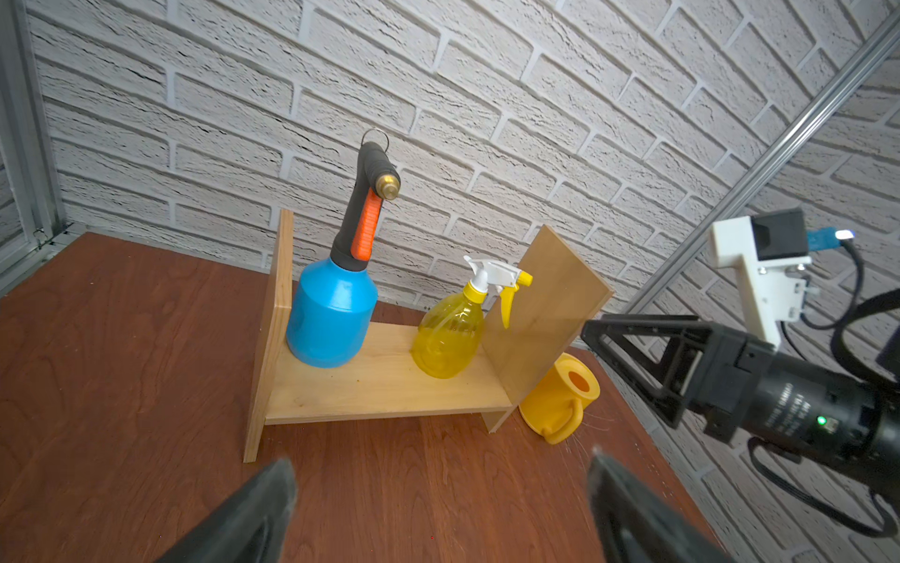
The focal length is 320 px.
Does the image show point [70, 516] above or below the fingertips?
below
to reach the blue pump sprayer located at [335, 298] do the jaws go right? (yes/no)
no
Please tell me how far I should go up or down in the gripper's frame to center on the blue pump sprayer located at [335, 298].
down: 7.1 cm
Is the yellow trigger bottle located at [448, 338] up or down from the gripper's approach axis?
down
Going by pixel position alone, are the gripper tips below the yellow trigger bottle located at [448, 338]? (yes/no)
yes
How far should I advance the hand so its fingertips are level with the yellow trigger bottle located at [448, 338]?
29.2 cm
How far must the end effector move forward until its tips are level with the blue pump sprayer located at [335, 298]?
23.5 cm
